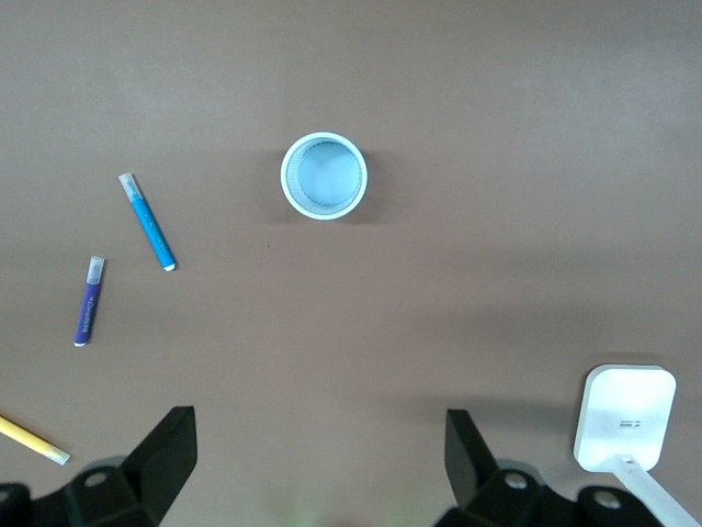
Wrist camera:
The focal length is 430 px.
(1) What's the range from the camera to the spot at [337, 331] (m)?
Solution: 0.585 m
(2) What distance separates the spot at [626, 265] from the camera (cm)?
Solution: 55.9 cm
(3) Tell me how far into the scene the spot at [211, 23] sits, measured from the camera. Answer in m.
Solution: 0.496 m
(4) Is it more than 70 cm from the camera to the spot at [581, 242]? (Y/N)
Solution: N
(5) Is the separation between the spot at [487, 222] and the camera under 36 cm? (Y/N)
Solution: N
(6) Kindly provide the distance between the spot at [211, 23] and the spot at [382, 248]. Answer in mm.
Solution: 339 mm
